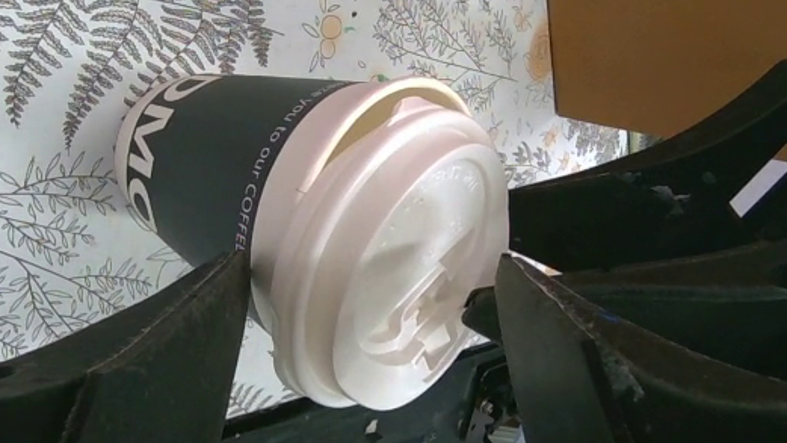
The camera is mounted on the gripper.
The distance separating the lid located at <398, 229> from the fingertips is 14mm.
